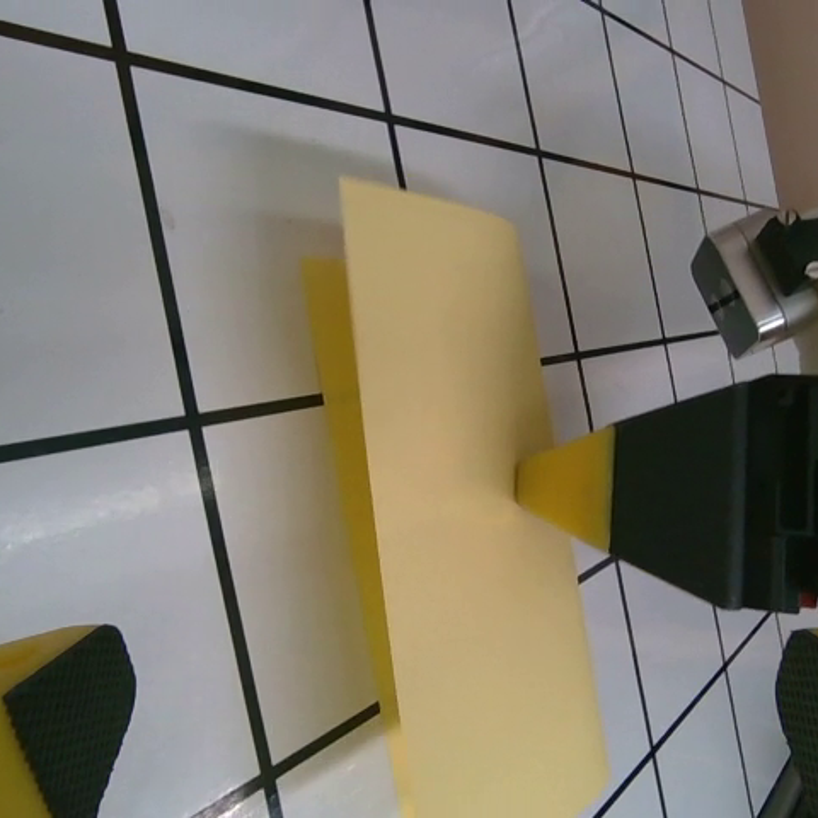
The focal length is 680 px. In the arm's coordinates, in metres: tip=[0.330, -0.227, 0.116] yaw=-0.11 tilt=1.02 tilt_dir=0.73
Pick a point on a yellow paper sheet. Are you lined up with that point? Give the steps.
Yellow paper sheet: pixel (432, 375)
Where the gripper would land if it went straight down: (132, 619)
Error right in the image ≈ 0.063 m
Error up in the image ≈ 0.067 m
Image right, in the arm's axes = (cos(yaw), sin(yaw)) = (cos(-0.11), sin(-0.11)) = (0.994, -0.110)
Image up, in the arm's axes = (-sin(yaw), cos(yaw)) = (0.110, 0.994)
Move = error right * image right + error up * image up = 0.063 * (0.994, -0.110) + 0.067 * (0.110, 0.994) = (0.070, 0.060) m
Goal = tip + move = (0.330, -0.227) + (0.070, 0.060) = (0.400, -0.167) m
Length of the move = sqrt(0.070^2 + 0.060^2) = 0.092 m
Lined up (within 0.02 m)? 0.092 >= 0.02, so no
